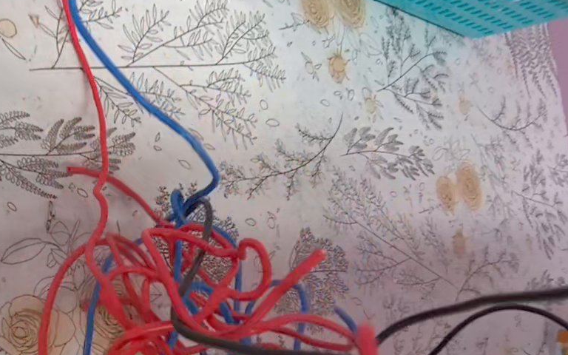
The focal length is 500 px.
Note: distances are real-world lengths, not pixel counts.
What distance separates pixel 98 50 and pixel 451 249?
0.319 m

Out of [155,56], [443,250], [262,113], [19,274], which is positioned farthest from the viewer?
[443,250]

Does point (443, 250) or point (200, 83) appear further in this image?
point (443, 250)

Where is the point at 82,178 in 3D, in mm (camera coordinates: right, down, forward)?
(-90, -1, 214)

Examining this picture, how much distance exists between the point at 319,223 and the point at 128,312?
0.152 metres

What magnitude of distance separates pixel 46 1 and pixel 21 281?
0.122 m

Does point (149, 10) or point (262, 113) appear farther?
point (262, 113)

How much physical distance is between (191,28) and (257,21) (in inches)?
2.21

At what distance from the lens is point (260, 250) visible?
0.283 m

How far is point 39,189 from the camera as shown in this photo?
19.6 centimetres

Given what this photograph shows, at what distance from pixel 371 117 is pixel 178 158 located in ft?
0.599

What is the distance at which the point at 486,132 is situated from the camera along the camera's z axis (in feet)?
1.764

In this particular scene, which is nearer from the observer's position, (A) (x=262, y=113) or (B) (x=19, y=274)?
(B) (x=19, y=274)

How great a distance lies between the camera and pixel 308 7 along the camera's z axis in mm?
376

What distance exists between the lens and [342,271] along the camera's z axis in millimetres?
339

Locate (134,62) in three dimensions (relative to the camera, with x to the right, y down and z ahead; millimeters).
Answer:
(-75, -54, 254)

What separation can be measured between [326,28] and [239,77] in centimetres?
9.9

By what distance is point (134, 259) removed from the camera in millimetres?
220

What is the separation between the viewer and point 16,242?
18.3 cm

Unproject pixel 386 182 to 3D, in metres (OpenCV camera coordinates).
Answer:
(0.066, 0.007, 0.399)

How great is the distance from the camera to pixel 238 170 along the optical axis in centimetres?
29.1

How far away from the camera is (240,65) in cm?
31.3

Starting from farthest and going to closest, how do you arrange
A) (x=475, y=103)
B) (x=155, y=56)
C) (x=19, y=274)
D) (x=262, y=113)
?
(x=475, y=103), (x=262, y=113), (x=155, y=56), (x=19, y=274)
